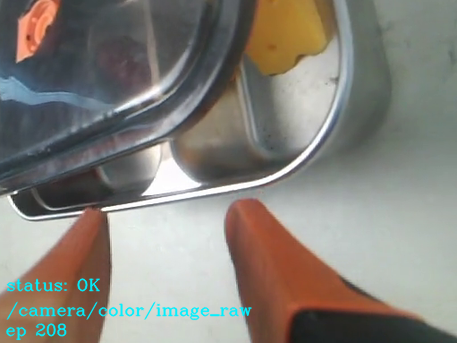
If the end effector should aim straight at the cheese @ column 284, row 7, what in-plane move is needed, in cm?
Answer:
right: 5 / up: 5
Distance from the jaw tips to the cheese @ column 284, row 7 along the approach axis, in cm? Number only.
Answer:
8
